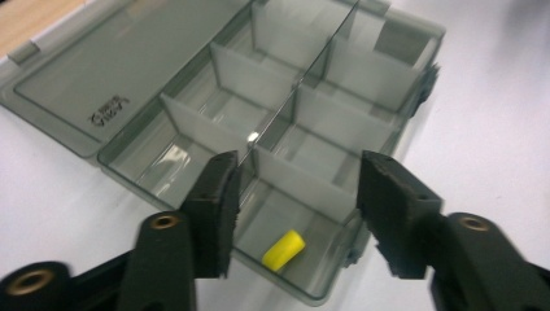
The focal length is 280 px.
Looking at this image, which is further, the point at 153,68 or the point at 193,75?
the point at 153,68

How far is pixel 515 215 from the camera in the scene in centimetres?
17.5

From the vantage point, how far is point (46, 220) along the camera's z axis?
0.164 meters

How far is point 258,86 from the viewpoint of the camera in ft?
0.609

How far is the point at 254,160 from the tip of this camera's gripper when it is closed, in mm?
49

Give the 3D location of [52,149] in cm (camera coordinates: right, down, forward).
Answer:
(-14.7, -0.3, 18.5)

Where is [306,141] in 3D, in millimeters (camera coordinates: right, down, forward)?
(23, -9, 192)

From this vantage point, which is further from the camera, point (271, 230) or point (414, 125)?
point (414, 125)

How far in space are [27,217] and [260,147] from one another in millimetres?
146

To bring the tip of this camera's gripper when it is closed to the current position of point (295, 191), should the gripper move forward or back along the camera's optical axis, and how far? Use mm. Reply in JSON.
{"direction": "forward", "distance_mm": 50}

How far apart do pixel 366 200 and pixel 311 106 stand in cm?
9.0

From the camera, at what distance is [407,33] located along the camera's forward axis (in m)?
0.201

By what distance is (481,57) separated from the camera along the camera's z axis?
23.9cm

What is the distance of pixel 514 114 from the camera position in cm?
21.2

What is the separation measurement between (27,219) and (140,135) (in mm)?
85

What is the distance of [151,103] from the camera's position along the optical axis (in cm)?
15.6

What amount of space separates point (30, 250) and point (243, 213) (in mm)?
120

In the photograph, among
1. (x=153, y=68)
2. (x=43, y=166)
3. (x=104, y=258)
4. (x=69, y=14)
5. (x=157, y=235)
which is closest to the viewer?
(x=157, y=235)

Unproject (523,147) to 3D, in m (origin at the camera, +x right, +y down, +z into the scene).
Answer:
(0.179, -0.006, 0.199)

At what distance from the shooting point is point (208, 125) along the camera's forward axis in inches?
6.14

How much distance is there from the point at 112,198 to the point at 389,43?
0.224 metres

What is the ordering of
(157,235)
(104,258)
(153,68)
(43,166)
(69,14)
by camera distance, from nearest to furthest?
(157,235), (104,258), (43,166), (153,68), (69,14)

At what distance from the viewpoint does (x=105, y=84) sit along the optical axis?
0.687 ft

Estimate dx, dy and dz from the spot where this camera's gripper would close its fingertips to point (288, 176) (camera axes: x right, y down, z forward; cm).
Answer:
(-0.3, 0.5, 3.9)

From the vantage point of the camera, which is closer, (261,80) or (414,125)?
(261,80)

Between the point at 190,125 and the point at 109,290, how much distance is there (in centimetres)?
12.0

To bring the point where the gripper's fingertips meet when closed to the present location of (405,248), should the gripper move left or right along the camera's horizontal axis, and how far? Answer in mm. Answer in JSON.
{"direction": "right", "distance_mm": 23}
